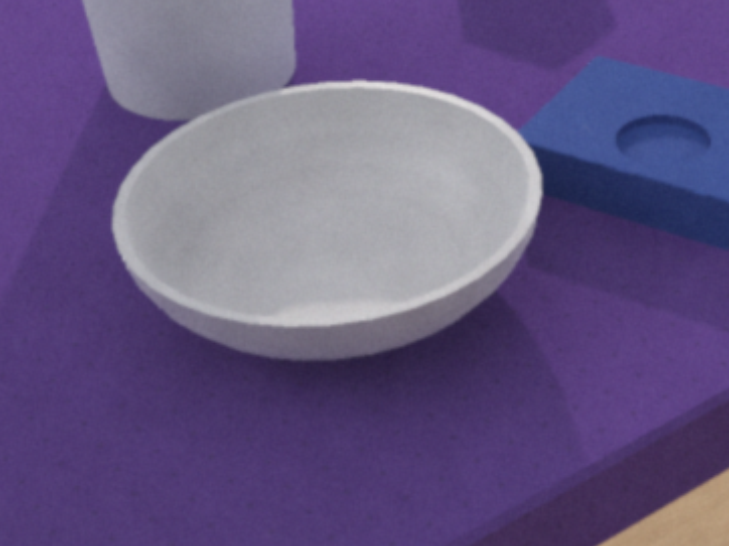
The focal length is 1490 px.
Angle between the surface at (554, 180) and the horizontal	90 degrees
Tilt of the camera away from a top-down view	53 degrees
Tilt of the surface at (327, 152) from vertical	43 degrees
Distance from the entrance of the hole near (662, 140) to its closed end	3 millimeters
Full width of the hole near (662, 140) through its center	29 millimeters
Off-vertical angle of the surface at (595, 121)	90 degrees
